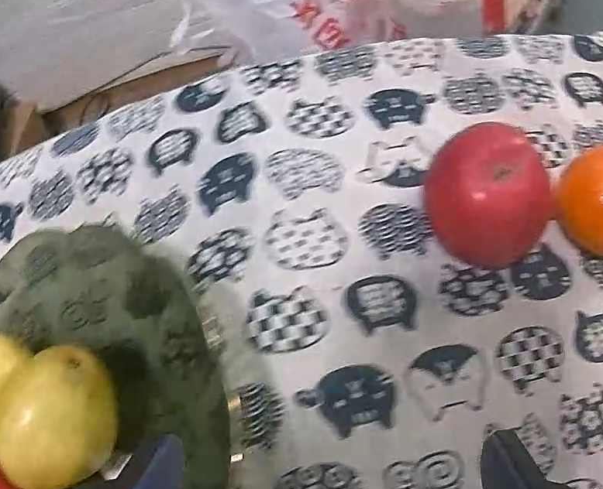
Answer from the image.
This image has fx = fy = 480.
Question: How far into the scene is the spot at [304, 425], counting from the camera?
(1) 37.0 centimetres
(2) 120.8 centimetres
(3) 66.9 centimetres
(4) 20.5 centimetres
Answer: 4

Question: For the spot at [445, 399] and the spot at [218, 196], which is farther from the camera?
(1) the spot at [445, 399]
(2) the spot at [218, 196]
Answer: 2

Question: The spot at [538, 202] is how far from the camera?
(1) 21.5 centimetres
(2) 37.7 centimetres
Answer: 1

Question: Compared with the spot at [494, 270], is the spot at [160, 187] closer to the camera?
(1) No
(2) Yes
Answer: 1

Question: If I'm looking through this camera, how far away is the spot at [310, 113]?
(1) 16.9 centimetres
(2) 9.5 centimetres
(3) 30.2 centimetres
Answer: 3

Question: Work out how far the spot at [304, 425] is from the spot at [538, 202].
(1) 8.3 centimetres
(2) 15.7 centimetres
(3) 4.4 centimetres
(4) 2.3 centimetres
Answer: 2

